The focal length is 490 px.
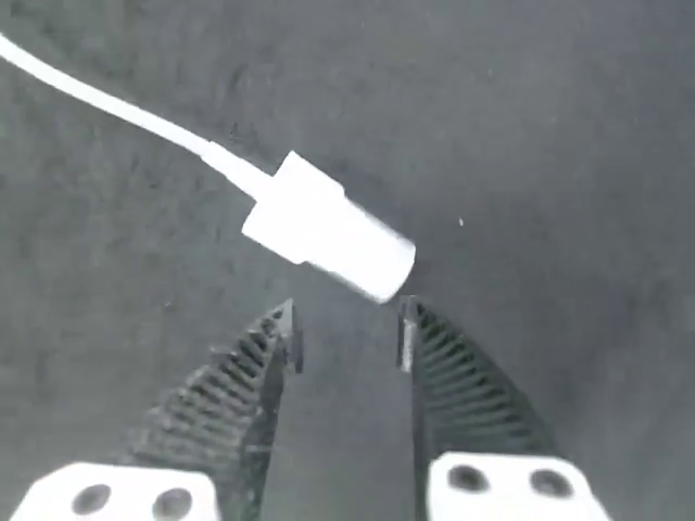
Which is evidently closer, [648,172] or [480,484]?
[480,484]

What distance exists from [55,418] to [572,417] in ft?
0.540

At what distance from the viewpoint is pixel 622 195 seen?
0.141m

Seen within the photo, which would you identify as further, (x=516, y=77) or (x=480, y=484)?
(x=516, y=77)

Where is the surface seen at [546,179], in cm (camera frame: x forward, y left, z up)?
(13.9, -5.4, 2.3)

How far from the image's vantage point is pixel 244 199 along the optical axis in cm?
13.6

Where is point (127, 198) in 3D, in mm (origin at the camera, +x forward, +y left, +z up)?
(134, 62, 17)

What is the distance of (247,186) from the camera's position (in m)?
0.132

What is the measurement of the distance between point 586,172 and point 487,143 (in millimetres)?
30

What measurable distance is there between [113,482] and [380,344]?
89 millimetres

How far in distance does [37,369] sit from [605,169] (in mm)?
176

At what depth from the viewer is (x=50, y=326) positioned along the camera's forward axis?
0.470 feet

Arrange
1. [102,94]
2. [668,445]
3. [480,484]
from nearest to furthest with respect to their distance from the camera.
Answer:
[480,484], [102,94], [668,445]

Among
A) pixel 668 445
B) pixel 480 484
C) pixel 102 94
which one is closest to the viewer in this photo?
pixel 480 484

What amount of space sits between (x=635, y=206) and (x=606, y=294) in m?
0.027

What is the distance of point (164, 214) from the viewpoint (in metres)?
0.136

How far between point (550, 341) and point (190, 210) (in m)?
0.115

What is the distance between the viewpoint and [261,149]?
132 millimetres

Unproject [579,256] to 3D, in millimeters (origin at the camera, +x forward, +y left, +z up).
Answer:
(146, -66, 1)

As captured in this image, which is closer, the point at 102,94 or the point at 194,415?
the point at 194,415

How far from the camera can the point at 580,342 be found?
0.505 ft

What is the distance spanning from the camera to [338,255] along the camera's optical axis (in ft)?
0.437

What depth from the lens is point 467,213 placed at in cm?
14.0
